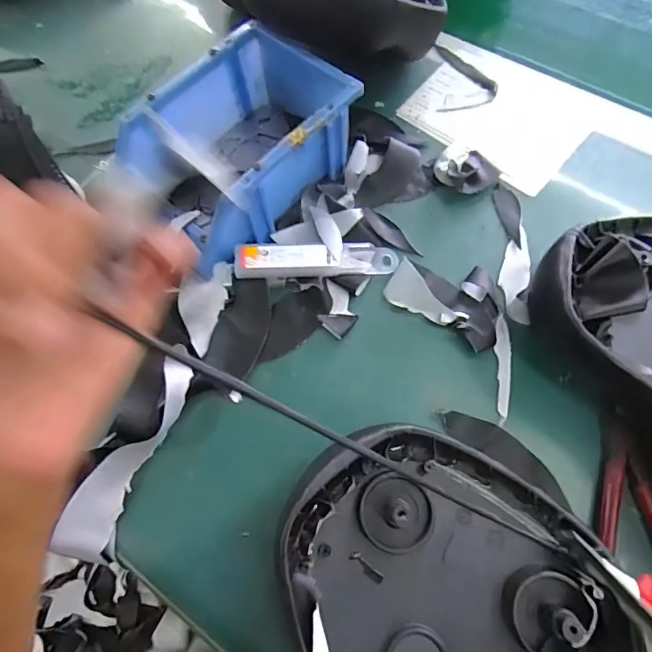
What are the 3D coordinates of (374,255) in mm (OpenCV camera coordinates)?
(39, -57, 366)

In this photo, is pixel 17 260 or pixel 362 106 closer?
pixel 17 260

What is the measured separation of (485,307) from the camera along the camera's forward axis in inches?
13.33

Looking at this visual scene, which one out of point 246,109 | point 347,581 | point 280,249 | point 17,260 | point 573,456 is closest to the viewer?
point 17,260

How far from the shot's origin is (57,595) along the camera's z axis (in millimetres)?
588

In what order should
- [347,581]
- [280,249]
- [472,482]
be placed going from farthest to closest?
[280,249] > [472,482] > [347,581]

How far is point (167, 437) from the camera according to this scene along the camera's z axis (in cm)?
32.0

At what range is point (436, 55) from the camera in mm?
453

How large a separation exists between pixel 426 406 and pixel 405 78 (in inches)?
12.68

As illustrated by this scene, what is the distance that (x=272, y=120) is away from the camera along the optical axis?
42.2cm

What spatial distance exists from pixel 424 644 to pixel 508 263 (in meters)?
0.266

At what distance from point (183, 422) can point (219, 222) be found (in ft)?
0.474

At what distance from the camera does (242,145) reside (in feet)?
1.357

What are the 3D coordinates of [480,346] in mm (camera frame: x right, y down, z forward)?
(112, 15, 330)

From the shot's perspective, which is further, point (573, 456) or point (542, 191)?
point (542, 191)

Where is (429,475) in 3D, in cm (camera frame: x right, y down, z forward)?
(6.0, 8.6, 26.4)

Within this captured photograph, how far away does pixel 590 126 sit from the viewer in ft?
1.351

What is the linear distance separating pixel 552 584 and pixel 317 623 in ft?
0.401

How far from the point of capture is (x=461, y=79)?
44.0cm

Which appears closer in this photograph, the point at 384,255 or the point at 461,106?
the point at 384,255

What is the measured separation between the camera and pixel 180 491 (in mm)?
311

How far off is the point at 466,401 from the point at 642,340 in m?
0.114

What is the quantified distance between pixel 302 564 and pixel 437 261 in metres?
0.241
